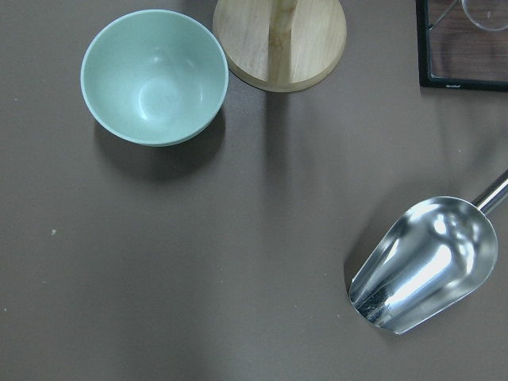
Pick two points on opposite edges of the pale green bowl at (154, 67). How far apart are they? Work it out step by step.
True size ≈ 13.3 cm
Opposite edges: (84, 57), (224, 97)
Size in the image = √((224 − 84)² + (97 − 57)²) = 146 px
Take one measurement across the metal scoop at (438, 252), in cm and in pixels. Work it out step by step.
True size ≈ 9.8 cm
Opposite edges: (411, 207), (465, 296)
Size in the image = √((465 − 411)² + (296 − 207)²) = 104 px
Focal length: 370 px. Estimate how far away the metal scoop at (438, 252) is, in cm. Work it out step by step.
Depth = focal length × true size / size in the image = 370 × 9.8 / 104 = 34.9 cm
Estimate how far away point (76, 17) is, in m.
0.40
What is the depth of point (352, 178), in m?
0.39
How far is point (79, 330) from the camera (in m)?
0.35
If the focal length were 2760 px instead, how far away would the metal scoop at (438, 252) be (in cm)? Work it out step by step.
Depth = focal length × true size / size in the image = 2760 × 9.8 / 104 = 260.1 cm
